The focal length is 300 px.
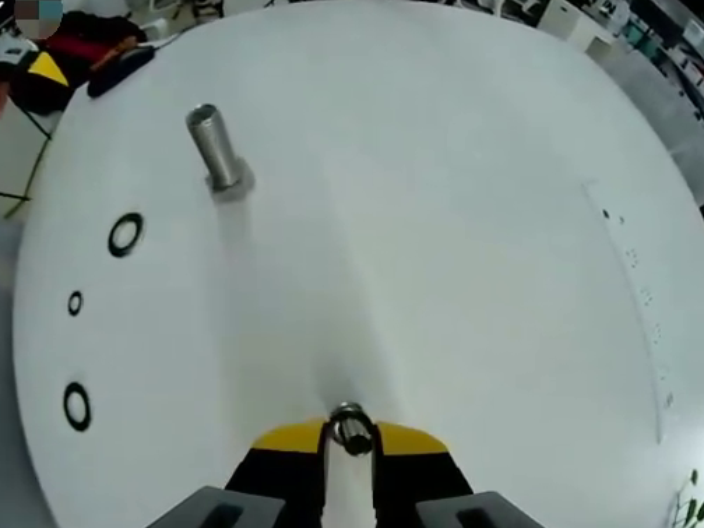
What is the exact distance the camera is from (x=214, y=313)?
0.501 feet

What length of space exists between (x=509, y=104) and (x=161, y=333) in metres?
0.375

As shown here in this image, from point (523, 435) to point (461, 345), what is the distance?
74 millimetres

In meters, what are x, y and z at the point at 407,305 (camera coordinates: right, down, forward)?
(0.031, 0.023, 0.163)

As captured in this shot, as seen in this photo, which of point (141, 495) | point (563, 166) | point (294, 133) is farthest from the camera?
point (563, 166)

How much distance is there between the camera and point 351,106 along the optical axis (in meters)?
0.225

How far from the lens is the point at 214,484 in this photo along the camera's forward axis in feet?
0.378

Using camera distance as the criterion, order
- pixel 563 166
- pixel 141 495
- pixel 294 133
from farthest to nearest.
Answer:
pixel 563 166, pixel 294 133, pixel 141 495

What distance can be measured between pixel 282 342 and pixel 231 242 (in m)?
0.070

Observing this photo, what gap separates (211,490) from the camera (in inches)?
1.99

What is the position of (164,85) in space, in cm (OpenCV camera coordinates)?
(-20.3, -20.7, 23.8)

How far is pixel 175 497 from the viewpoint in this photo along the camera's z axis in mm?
107

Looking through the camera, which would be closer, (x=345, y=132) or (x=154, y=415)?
(x=154, y=415)

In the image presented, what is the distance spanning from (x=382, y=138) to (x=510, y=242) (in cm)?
12.0

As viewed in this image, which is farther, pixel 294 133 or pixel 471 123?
pixel 471 123

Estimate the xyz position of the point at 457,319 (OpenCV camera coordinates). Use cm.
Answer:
(6.1, 3.1, 16.2)

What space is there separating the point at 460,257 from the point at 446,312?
3.7 centimetres

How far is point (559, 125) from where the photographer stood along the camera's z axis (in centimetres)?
26.1

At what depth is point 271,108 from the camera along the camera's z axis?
0.219 m

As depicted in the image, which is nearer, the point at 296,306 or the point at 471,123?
the point at 296,306

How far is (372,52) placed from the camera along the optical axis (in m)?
0.270

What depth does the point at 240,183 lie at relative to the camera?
0.180 m

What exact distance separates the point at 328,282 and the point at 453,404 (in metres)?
0.098
